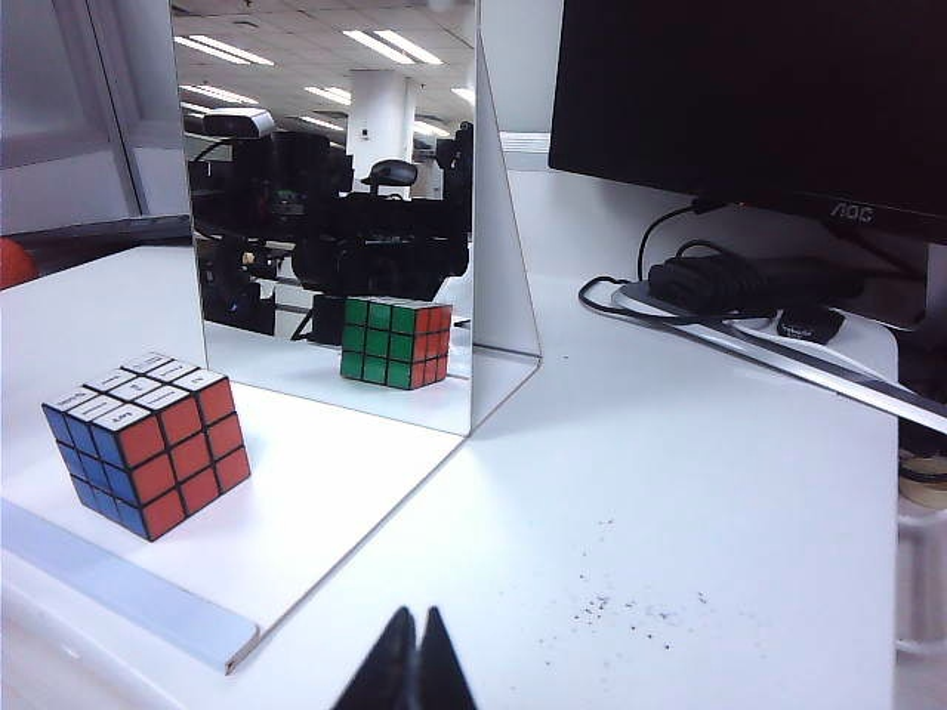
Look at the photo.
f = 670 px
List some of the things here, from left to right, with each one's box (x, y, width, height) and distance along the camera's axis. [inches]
1. red ball: [0, 237, 38, 51], 28.3 in
2. white board: [0, 248, 462, 387], 13.2 in
3. rubik's cube: [43, 354, 207, 187], 11.3 in
4. mirror: [172, 0, 304, 433], 13.9 in
5. rubik's cube: [340, 297, 111, 92], 15.3 in
6. black computer monitor: [549, 0, 398, 243], 16.3 in
7. black power adapter: [777, 305, 68, 40], 17.7 in

